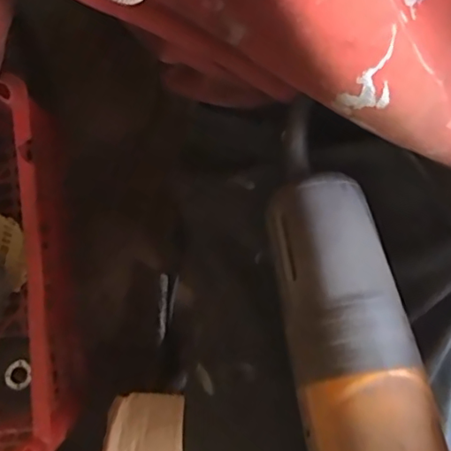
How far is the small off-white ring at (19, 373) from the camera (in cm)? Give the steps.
Edges: (18, 359), (18, 391)
Physical span ~ 3.2 cm
Span in pixels = 391 - 359 = 32 px
Focal length ~ 540 px
Distance from the camera = focal length * physical span / span in pixels = 540 * 3.2 / 32 = 54.0 cm
